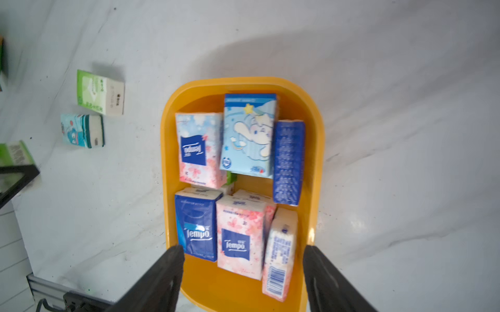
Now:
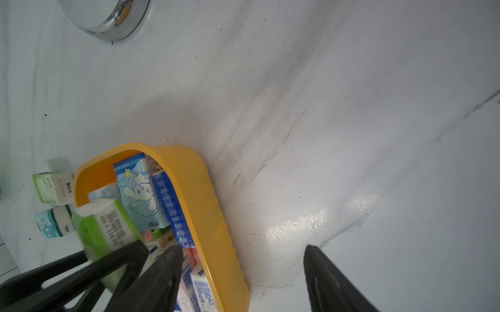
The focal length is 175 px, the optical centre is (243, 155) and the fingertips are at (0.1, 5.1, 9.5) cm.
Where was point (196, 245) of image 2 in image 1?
[301, 204]
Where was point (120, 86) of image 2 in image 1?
[236, 15]
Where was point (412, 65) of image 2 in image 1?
out of view
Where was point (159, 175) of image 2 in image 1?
[290, 124]
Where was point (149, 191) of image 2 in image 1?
[269, 136]
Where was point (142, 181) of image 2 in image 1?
[265, 123]
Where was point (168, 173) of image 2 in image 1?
[315, 126]
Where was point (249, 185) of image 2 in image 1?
[343, 168]
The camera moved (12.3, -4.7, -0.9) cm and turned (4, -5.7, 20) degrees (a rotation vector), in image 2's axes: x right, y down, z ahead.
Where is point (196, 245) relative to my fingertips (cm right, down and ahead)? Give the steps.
Same point in image 1: (301, 204)
Lens distortion: small
With the camera's turn undone = (301, 204) rotated by (-4, 5.7, -20) degrees = (339, 192)
Disparity in x = 339 - 196 = 143 px
Pixels from centre = 339 - 243 = 96 px
Depth = (focal length * move right - pixels from centre * move ahead) / disparity = (175 * 12.3 - 96 * (-0.9)) / 143 = (2152.5 - (-86.4)) / 143 = 2238.9 / 143 = 15.7 cm
Right of the camera ~ -4.2 cm
Down from the camera ~ 7.5 cm
Offset = (right, down, depth) - fingertips = (-4.2, 7.5, 15.7) - (0.1, 5.1, 9.5) = (-4.3, 2.4, 6.2) cm
Is that point where the fingertips would close? no
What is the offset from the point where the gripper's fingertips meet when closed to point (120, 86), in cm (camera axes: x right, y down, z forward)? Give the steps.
Same point in image 1: (236, 15)
Lens distortion: small
With the camera's turn undone = (236, 15) rotated by (-4, 5.7, -20) degrees = (210, 42)
Disparity in x = 210 - 120 = 90 px
Pixels from centre = 210 - 243 = -33 px
Depth = (focal length * move right - pixels from centre * move ahead) / disparity = (175 * 12.3 - (-33) * (-0.9)) / 90 = (2152.5 - 29.7) / 90 = 2122.8 / 90 = 23.6 cm
Right of the camera ~ -16.6 cm
Down from the camera ~ -8.7 cm
Offset = (right, down, depth) - fingertips = (-16.6, -8.7, 23.6) - (0.1, 5.1, 9.5) = (-16.7, -13.8, 14.1) cm
Is that point where the fingertips would close? no
